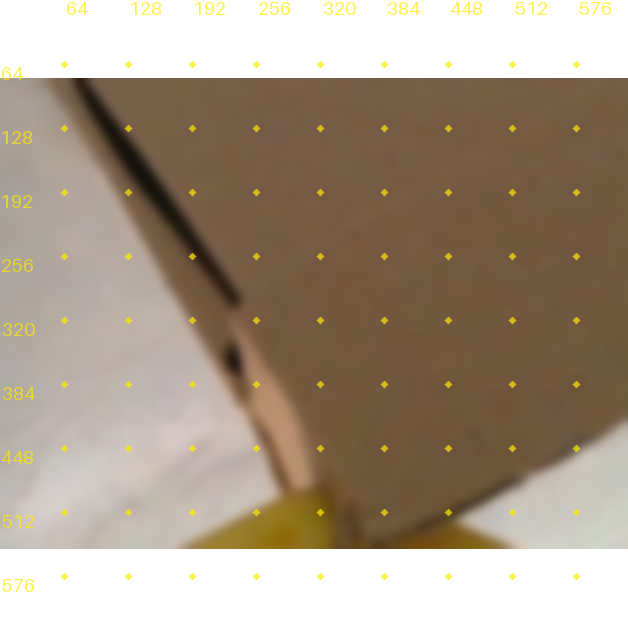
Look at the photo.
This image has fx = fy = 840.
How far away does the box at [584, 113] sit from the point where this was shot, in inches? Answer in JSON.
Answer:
{"result_in": 4.5}
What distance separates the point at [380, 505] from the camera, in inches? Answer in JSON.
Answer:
{"result_in": 3.2}
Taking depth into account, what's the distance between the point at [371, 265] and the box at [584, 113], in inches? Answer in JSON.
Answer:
{"result_in": 1.5}
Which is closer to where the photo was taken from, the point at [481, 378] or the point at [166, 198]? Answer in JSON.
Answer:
{"result": "point at [481, 378]"}
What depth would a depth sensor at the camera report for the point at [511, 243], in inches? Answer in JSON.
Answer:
{"result_in": 4.0}
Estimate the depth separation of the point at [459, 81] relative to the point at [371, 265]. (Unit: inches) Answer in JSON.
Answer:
{"result_in": 1.0}
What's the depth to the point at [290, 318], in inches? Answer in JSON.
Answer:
{"result_in": 4.0}
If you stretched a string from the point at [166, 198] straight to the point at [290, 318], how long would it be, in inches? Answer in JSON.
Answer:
{"result_in": 1.7}
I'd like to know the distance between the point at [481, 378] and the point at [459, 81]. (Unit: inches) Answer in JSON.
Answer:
{"result_in": 2.3}
